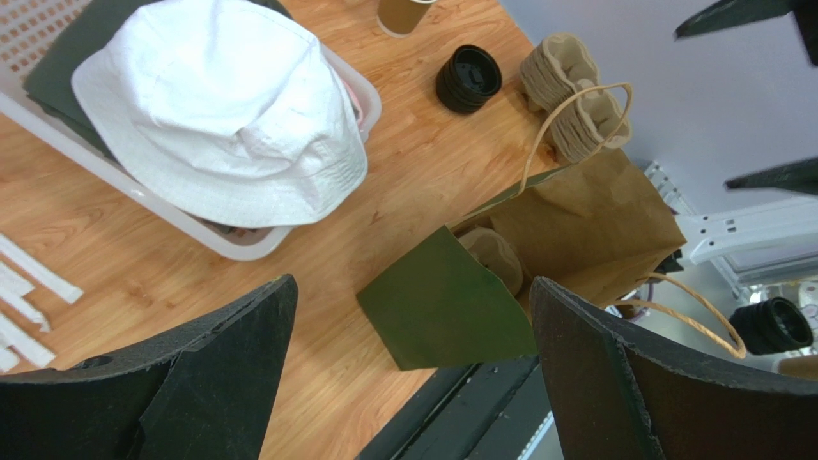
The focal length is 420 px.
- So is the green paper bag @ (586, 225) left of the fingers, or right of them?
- Right.
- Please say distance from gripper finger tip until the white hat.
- About 0.294 m.
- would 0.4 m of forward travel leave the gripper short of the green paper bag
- No.
